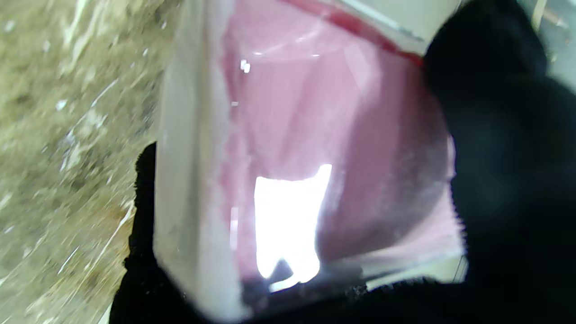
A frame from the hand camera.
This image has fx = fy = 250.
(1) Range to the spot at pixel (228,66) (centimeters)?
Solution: About 10.4 cm
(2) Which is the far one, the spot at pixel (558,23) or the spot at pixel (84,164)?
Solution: The spot at pixel (558,23)
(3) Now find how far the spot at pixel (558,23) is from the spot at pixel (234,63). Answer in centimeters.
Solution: About 111.4 cm
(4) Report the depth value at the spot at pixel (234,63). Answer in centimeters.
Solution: About 10.6 cm
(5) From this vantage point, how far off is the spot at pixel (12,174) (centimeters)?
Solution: About 13.5 cm
